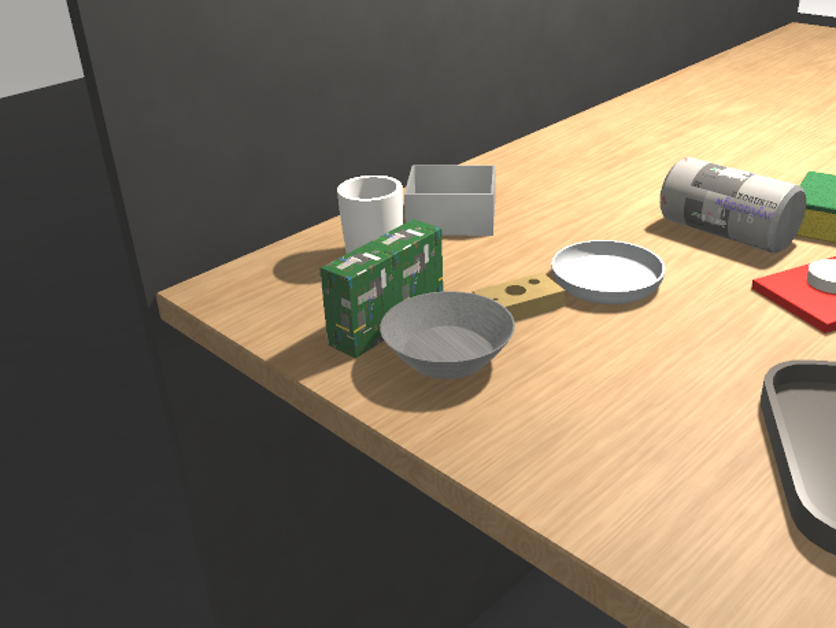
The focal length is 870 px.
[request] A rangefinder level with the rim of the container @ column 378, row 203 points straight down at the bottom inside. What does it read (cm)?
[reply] 6.8 cm
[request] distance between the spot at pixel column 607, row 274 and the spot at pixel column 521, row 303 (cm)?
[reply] 10.9 cm
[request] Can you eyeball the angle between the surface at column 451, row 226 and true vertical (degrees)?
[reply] 0 degrees
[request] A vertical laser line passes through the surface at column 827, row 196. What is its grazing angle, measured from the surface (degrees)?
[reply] 90 degrees
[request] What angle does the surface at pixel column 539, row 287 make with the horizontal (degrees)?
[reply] 4 degrees
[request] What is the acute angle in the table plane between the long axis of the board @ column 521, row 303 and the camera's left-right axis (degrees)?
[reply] 24 degrees
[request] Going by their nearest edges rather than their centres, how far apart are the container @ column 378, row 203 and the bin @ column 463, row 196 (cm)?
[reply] 2.4 cm
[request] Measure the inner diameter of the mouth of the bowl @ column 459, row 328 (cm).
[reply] 10.4 cm
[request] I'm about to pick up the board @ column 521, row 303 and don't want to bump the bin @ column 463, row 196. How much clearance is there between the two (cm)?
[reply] 12.0 cm
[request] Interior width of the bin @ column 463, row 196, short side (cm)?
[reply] 7.5 cm
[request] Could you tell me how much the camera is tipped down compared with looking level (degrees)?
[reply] 31 degrees
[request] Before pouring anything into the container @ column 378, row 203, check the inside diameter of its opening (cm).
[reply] 5.3 cm
